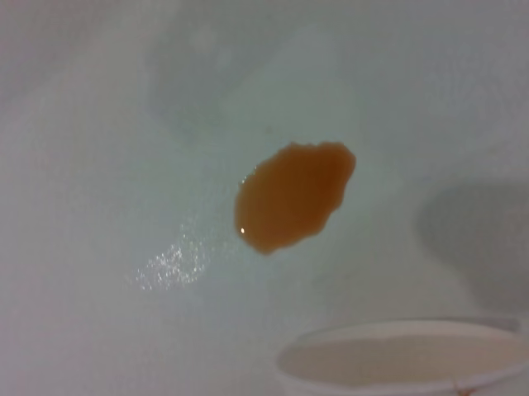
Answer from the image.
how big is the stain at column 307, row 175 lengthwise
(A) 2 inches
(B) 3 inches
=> A
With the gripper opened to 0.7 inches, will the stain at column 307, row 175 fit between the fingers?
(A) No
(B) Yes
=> A
